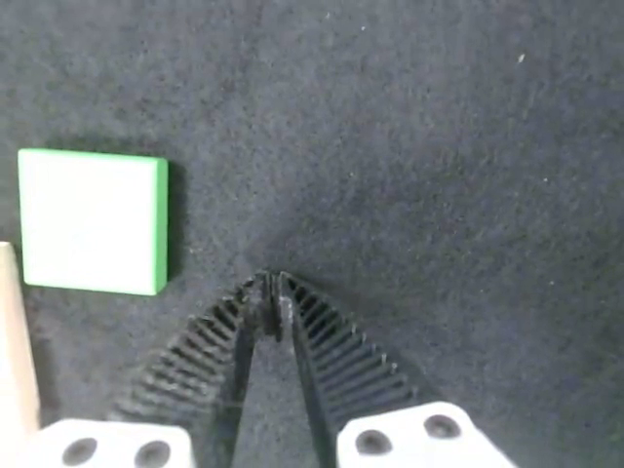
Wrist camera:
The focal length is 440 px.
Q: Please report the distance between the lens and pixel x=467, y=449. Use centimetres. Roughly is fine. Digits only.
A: 7
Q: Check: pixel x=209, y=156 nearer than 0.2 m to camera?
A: yep
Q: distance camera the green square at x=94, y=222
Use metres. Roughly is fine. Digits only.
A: 0.11
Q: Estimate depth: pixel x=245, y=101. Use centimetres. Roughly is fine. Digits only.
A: 12
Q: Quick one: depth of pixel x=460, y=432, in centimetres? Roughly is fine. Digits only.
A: 8
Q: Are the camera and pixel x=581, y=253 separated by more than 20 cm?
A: nope
